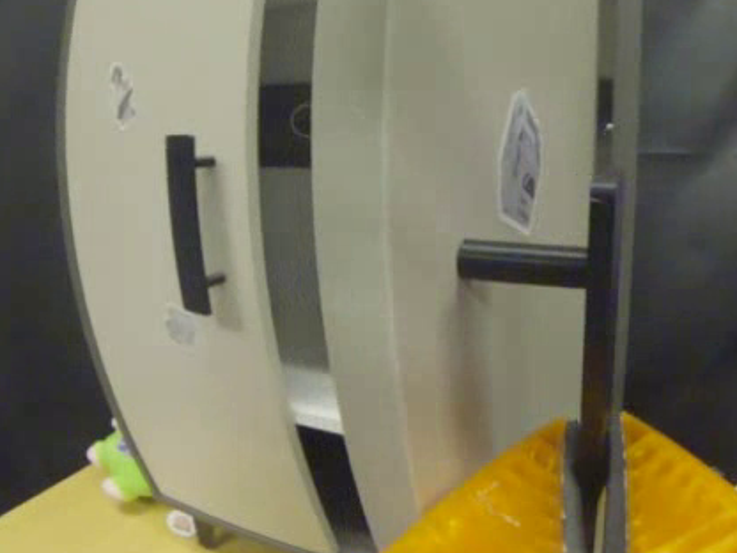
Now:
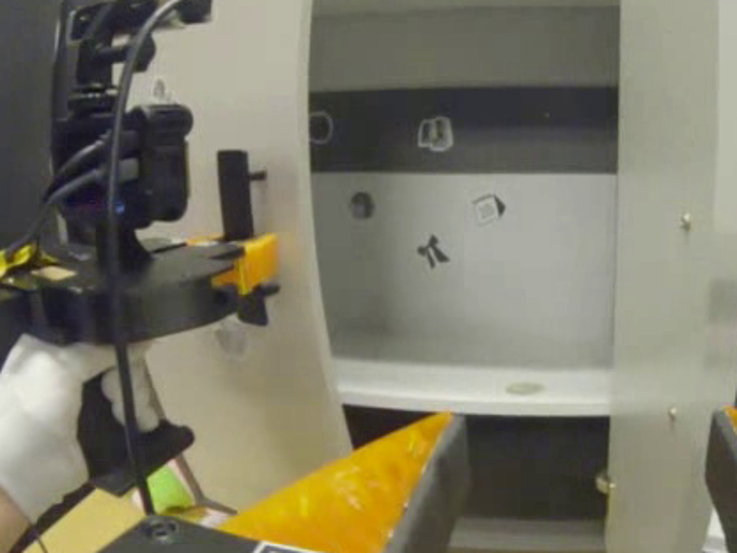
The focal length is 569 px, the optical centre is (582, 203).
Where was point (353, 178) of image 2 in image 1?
hidden
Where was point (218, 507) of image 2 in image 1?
[172, 502]
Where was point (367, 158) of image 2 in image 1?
hidden
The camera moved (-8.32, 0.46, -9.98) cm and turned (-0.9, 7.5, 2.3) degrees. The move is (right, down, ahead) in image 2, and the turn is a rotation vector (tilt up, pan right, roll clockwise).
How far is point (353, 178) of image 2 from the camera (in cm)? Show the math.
Same point in image 1: hidden, so can't triangulate
Estimated depth ~ 74.6 cm
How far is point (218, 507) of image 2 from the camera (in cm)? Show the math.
Same point in image 1: (172, 502)
Lens distortion: too large to triangulate
Estimated depth ~ 50.0 cm
